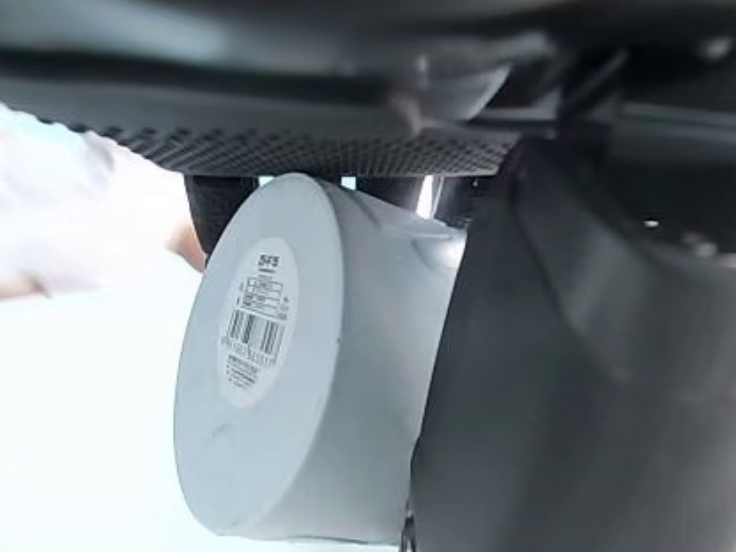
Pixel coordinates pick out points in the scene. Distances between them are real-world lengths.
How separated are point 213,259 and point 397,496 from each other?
0.057 meters

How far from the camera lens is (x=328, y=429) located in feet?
0.236

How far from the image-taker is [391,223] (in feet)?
0.286

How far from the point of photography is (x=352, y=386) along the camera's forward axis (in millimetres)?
73

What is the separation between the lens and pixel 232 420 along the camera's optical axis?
3.44 inches

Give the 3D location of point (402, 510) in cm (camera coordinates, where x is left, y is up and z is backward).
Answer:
(-0.5, -3.5, -7.6)

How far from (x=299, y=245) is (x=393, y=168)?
0.019 metres

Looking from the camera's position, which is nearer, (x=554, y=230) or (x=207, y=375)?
(x=554, y=230)

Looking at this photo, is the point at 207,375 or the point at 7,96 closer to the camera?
the point at 7,96

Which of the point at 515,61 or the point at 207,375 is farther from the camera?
the point at 207,375

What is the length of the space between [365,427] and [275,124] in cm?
4.2

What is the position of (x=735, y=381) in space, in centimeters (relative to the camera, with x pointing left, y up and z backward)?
(-3.1, -0.9, -4.5)

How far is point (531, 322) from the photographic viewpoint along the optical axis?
2.01 inches

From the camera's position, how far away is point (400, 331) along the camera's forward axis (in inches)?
3.08

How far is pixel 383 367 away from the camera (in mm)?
75

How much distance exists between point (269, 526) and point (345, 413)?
23 millimetres

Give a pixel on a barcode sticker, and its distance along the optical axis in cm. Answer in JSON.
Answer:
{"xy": [248, 322], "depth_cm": 9.0}

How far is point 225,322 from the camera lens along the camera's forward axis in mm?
96
